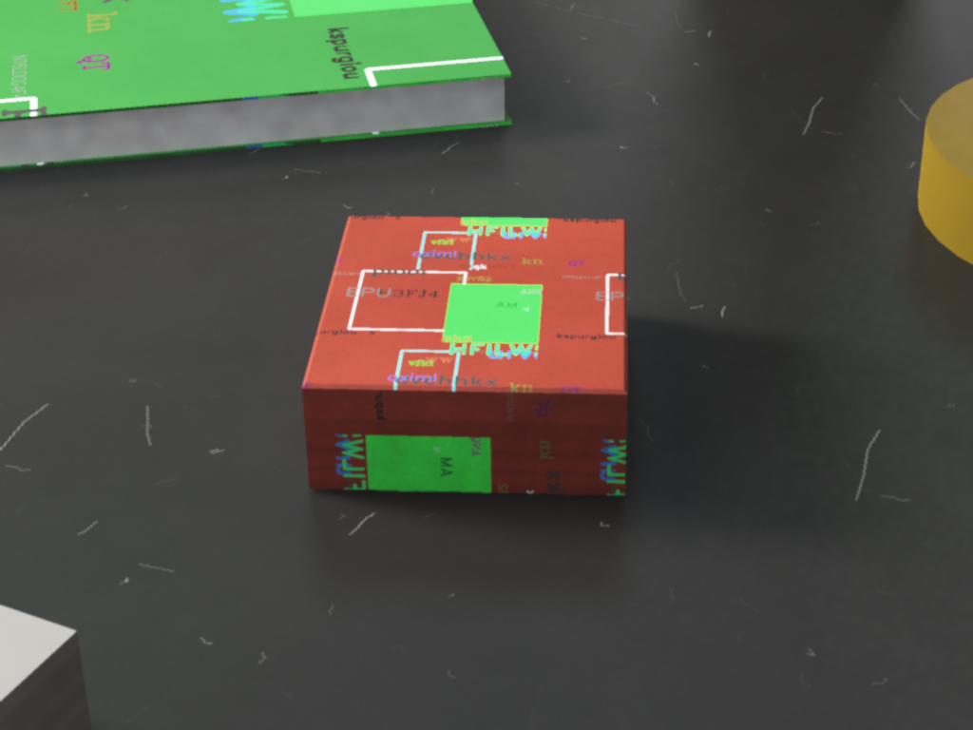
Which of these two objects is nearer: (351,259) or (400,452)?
(400,452)

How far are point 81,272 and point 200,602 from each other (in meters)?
0.156

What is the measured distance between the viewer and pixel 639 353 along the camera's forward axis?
490mm

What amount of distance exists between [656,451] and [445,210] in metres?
0.138

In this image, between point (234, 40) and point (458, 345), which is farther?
point (234, 40)

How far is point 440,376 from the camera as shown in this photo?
0.426m

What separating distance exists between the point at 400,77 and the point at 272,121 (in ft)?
0.138

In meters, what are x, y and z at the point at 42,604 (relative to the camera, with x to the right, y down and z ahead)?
(-0.093, 0.050, 0.404)

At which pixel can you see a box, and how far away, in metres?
[472,358], 0.433 metres

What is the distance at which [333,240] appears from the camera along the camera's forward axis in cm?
54.6

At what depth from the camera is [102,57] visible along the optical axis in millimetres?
622

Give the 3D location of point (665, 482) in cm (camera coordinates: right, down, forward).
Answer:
(4.1, 2.7, 44.0)

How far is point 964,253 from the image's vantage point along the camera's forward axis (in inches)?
20.84

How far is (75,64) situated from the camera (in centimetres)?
61.7

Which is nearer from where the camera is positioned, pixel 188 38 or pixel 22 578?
pixel 22 578

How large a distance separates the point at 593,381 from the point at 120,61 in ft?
0.853

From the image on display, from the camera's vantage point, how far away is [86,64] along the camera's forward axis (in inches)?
24.28

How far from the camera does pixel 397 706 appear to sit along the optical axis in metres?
0.375
